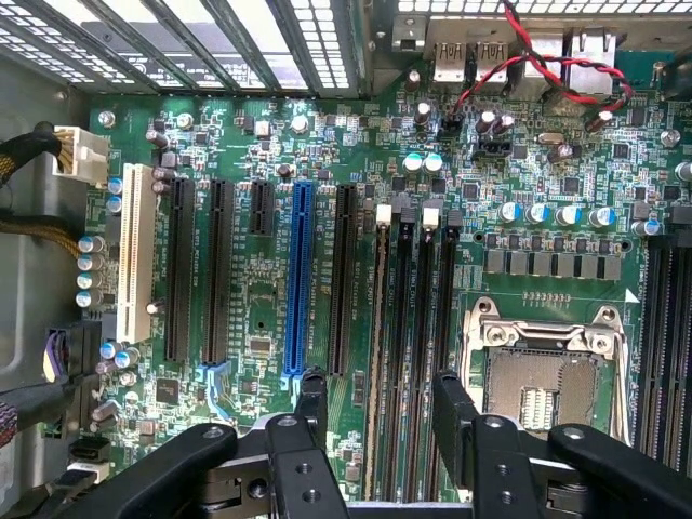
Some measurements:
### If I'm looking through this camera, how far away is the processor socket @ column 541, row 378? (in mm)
198 mm

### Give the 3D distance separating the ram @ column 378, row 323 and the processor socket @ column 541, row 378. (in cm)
8.0 cm

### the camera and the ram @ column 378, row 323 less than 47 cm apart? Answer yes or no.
Yes

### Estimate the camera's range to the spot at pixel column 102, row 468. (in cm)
21.6 cm

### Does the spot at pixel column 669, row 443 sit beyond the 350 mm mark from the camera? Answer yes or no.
No

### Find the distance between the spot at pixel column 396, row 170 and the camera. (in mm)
203 mm

